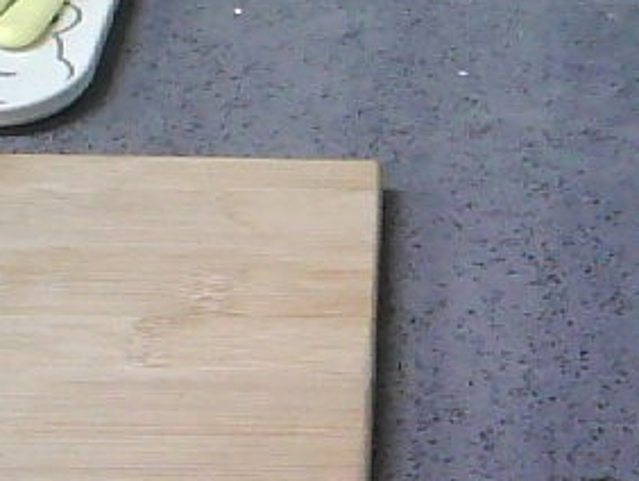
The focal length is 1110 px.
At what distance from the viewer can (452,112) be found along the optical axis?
0.465 meters

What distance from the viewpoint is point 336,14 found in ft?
1.748

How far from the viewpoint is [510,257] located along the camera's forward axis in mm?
391

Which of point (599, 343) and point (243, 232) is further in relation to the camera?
point (243, 232)

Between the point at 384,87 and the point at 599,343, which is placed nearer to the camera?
the point at 599,343

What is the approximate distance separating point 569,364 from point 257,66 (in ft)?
0.709

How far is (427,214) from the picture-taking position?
0.411m

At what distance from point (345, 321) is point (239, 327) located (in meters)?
0.033

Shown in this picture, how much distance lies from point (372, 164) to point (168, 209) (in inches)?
2.96

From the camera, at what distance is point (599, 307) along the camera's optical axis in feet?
1.209

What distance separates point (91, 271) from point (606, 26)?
0.277 m

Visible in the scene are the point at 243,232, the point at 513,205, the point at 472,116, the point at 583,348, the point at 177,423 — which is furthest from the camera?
the point at 472,116

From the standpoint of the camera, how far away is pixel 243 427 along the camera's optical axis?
0.314 m

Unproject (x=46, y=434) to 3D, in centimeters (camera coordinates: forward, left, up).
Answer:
(31.7, 7.6, -5.4)

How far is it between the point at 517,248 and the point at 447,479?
4.25 inches

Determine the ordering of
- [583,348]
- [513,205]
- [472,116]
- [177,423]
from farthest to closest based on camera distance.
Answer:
1. [472,116]
2. [513,205]
3. [583,348]
4. [177,423]

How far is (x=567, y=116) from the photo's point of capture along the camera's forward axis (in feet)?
1.506

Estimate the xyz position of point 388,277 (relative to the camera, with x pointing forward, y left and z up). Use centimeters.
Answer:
(38.4, -2.4, -1.3)

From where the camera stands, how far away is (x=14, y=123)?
46.3 centimetres

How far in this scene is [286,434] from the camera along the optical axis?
311mm

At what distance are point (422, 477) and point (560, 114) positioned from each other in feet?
0.659

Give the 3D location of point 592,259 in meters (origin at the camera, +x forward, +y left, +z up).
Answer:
(0.388, -0.096, -0.007)

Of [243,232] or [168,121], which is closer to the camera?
[243,232]
